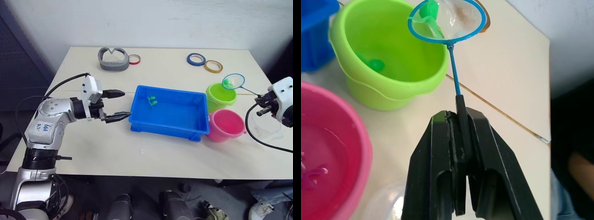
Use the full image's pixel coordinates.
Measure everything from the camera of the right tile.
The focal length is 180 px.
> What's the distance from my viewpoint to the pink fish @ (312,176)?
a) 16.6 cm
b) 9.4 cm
a
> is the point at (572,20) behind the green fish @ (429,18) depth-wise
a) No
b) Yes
b
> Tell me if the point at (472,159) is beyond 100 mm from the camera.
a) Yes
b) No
b
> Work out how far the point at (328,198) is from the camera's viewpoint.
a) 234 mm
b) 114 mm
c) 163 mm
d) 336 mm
c
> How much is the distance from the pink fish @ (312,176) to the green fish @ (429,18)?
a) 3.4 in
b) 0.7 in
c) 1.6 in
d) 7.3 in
d
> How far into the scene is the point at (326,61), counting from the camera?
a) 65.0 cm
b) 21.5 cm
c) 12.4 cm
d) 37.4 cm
b
